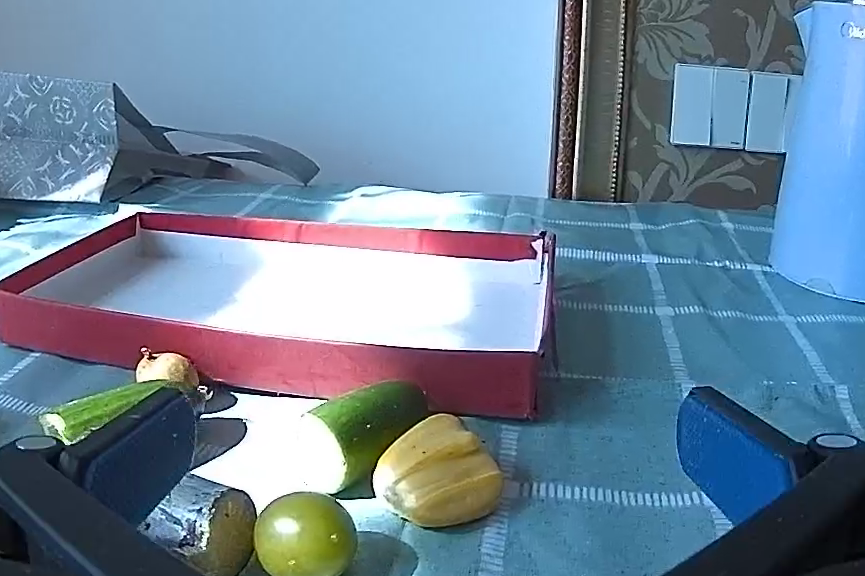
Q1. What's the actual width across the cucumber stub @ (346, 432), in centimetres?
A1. Roughly 3.0 centimetres.

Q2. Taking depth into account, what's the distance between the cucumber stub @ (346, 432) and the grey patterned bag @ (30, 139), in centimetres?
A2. Roughly 54.5 centimetres.

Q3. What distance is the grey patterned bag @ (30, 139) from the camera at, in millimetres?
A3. The grey patterned bag @ (30, 139) sits about 656 millimetres away.

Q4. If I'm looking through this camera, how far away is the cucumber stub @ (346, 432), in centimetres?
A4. About 28.3 centimetres.

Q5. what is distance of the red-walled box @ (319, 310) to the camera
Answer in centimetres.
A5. The camera is 45.4 centimetres from the red-walled box @ (319, 310).

